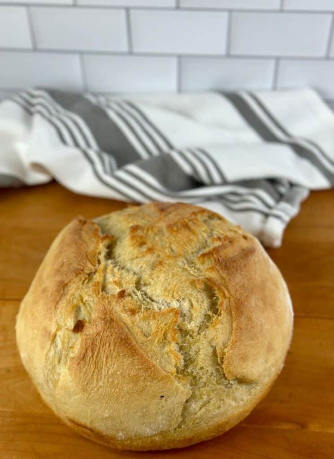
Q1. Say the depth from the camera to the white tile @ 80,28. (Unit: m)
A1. 1.007

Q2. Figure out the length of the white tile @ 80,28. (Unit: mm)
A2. 134

